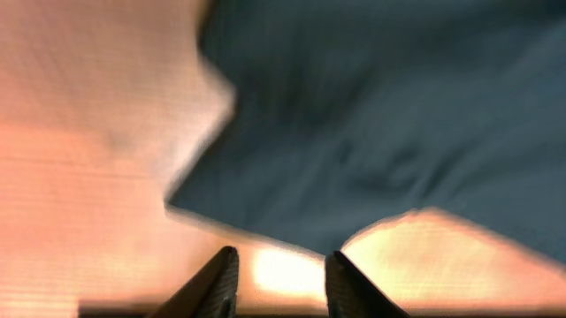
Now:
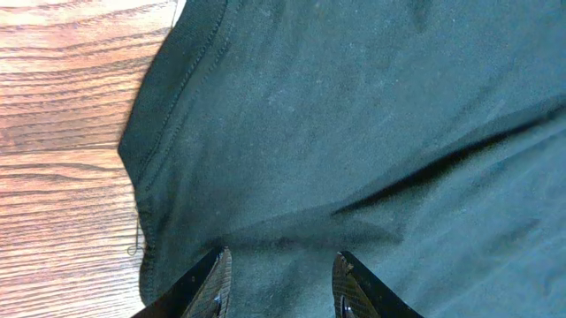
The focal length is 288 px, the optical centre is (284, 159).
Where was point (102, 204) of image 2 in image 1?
out of view
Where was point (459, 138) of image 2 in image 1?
out of view
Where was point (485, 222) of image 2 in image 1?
out of view
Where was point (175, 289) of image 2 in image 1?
on the gripper
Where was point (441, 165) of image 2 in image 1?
out of view
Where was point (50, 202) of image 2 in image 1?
out of view
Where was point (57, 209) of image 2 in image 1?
out of view
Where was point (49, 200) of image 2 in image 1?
out of view
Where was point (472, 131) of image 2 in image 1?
out of view
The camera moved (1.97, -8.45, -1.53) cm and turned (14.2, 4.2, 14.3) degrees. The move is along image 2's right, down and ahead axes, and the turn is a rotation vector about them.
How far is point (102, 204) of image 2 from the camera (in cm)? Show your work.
Same point in image 1: out of view, so can't triangulate
Depth ≈ 16.6 cm
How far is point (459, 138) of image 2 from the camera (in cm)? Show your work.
Same point in image 1: out of view, so can't triangulate
Depth ≈ 22.1 cm
